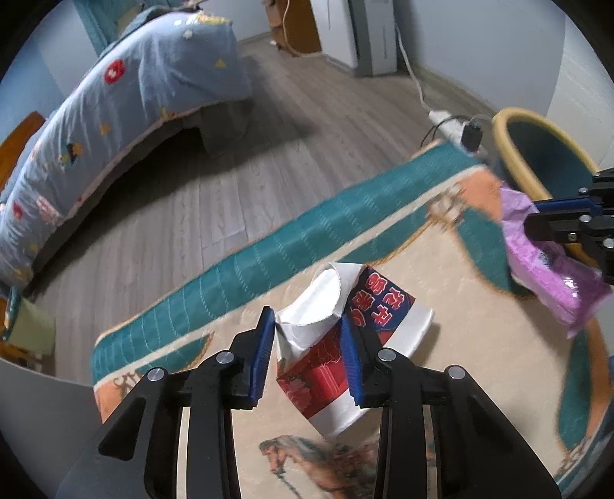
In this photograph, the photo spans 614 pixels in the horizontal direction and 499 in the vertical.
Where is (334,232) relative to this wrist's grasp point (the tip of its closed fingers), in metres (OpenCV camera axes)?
(0.020, -0.051, 0.046)

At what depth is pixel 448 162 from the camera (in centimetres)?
18.4

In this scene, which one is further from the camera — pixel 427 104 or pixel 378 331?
pixel 427 104

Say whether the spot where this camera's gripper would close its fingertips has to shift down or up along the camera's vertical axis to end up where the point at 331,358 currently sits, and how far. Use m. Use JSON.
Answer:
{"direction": "down", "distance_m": 0.021}

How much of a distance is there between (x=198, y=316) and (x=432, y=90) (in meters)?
1.067

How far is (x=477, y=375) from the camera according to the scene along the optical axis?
118 mm

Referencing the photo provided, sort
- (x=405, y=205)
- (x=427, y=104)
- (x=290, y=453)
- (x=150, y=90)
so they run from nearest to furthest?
(x=290, y=453), (x=405, y=205), (x=150, y=90), (x=427, y=104)

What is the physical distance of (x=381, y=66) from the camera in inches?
30.52

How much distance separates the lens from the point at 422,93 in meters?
0.690

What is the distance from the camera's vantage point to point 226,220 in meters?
0.547

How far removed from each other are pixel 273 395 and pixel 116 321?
2.034ft

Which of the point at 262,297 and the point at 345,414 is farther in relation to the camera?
the point at 262,297

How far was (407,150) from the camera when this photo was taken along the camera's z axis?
0.546 metres

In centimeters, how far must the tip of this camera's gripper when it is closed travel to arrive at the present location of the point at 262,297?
5.1

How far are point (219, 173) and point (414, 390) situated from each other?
0.715 meters

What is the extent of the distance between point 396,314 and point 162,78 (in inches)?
27.92

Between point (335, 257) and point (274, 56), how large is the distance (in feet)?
6.006

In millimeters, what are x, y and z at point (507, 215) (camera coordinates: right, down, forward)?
(129, -25, 111)

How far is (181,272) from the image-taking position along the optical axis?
505mm

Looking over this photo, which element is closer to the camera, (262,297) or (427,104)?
(262,297)

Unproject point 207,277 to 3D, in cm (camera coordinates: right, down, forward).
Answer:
(-8.3, 2.0, 18.4)

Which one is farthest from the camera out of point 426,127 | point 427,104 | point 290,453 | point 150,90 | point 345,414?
point 427,104

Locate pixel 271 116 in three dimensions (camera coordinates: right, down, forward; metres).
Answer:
(-0.133, -0.501, 0.753)

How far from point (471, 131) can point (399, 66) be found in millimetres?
697

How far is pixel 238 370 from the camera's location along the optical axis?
0.072 metres

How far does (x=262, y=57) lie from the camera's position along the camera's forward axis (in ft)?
4.298

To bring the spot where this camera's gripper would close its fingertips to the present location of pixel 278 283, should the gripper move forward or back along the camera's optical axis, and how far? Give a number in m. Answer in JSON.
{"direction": "forward", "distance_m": 0.041}
